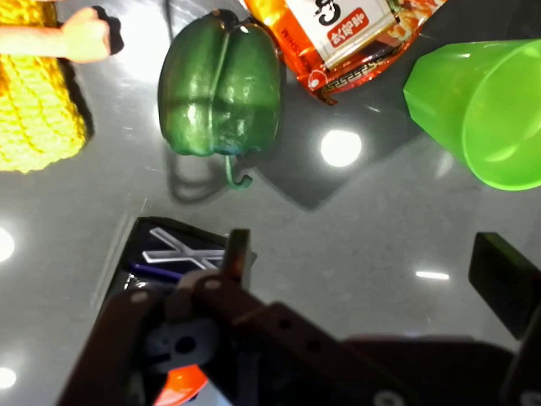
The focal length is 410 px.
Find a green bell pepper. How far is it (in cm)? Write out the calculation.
Location: (220, 80)
Edges: (188, 154), (256, 25)
Apparent size = √((256 - 188)² + (154 - 25)²) = 146 px
Real size ≈ 8.9 cm
Depth = focal length · real size / apparent size = 410 · 8.9 / 146 = 25.0 cm
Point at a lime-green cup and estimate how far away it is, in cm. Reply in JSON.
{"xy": [505, 97], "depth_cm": 28.0}
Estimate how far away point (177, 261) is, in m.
0.309
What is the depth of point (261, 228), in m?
0.367
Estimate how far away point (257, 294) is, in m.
0.395
